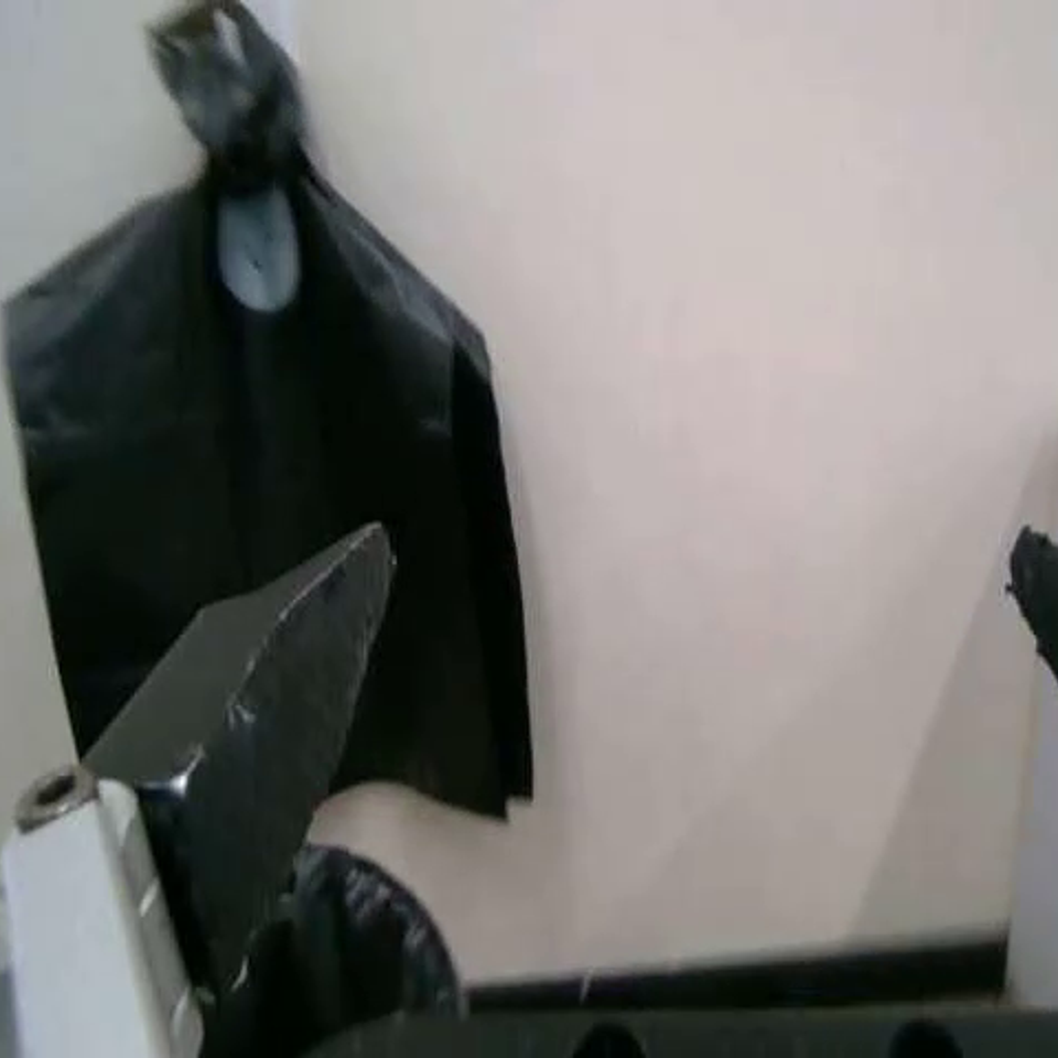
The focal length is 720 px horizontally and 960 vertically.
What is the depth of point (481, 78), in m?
0.480
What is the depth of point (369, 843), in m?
0.597
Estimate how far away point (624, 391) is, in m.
0.526
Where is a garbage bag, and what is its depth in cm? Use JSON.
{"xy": [210, 435], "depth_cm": 47.1}
